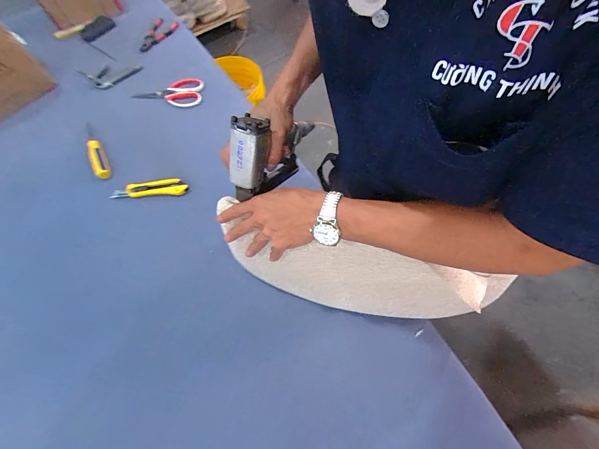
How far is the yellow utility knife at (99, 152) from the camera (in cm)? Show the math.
Opposite edges: (87, 123), (106, 179)
Physical span across the view ≈ 14.3 cm
Span in the image = √((106 - 87)² + (179 - 123)²) = 59 px
Focal length ≈ 290 px
Distance = focal length × physical span / span in the image = 290 × 14.3 / 59 = 70.3 cm
